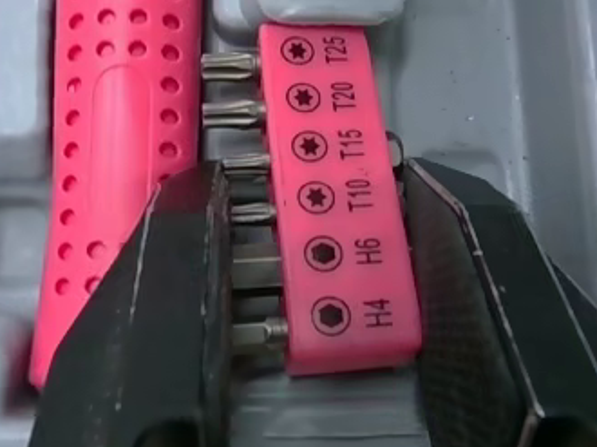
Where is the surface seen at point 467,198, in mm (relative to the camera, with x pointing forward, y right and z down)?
(82, 19, -3)

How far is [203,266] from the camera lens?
71 millimetres

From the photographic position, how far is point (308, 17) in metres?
0.095

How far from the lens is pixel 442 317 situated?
79 mm

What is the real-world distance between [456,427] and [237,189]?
41 mm

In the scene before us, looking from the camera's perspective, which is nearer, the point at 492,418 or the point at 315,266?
the point at 492,418

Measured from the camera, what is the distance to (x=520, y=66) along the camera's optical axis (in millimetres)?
108

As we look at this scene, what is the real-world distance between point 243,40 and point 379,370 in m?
0.050

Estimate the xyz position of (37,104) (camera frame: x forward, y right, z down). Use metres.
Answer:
(0.096, -0.036, -0.017)

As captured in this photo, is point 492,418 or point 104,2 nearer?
point 492,418

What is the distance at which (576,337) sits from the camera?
0.209 feet

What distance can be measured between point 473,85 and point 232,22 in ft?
0.125

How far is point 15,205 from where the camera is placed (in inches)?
3.99

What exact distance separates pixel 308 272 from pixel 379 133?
21 mm

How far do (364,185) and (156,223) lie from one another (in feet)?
0.091

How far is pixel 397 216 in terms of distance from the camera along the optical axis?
0.091 m

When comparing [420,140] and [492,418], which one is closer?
[492,418]

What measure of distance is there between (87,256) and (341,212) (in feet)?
0.105

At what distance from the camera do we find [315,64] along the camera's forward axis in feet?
0.314

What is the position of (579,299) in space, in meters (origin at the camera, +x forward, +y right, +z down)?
(0.068, 0.026, 0.007)

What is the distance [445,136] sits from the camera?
0.351 feet
